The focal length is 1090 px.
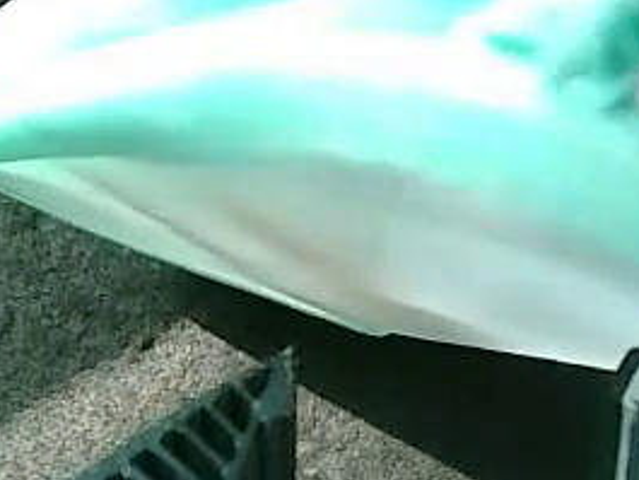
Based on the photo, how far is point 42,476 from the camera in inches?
11.72

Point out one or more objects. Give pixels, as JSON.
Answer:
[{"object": "pouch", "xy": [428, 182]}]

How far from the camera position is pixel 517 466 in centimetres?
27.9

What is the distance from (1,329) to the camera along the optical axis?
1.014 ft

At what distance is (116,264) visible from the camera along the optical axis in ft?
1.012
